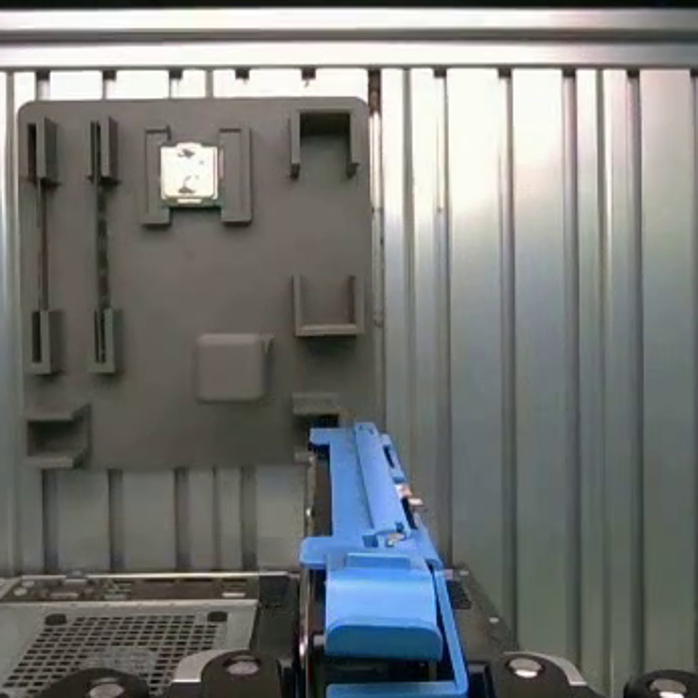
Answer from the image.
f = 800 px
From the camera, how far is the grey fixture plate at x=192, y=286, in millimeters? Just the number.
467
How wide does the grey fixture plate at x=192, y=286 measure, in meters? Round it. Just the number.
0.20
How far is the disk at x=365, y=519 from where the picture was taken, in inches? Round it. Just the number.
7
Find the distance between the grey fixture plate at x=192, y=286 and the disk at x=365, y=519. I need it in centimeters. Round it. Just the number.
31
